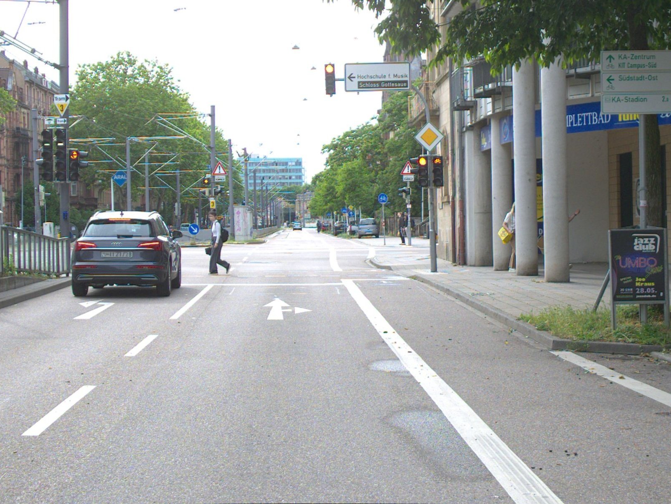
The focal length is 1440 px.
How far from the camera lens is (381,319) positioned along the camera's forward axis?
21.4m

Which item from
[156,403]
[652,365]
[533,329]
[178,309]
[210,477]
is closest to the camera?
[210,477]

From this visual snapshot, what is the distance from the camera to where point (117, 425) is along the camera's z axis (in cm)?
1047

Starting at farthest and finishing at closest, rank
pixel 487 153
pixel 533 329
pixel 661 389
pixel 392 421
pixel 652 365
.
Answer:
pixel 487 153, pixel 533 329, pixel 652 365, pixel 661 389, pixel 392 421

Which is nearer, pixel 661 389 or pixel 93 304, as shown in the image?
pixel 661 389

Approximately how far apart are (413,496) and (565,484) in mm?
979

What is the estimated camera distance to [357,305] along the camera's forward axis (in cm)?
2446

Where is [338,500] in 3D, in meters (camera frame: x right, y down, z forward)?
(0.02, 1.33, 7.78)

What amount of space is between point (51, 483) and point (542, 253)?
997 inches

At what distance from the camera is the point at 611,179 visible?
40.3 metres

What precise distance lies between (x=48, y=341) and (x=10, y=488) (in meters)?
9.76

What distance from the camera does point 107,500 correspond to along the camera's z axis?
7.72 m

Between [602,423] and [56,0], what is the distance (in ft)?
97.6

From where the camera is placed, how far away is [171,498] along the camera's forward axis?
25.7 ft

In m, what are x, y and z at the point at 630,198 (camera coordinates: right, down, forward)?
(8.03, -1.45, 39.30)

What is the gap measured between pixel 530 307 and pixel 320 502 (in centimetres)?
1463

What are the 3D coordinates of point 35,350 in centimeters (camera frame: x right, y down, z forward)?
(-343, 112, 1638)

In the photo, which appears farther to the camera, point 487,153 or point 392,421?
point 487,153

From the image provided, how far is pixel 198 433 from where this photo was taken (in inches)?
400

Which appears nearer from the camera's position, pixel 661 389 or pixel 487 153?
pixel 661 389

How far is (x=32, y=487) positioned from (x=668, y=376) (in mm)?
7747

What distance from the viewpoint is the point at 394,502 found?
25.4 ft

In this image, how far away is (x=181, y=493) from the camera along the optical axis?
7.94 metres
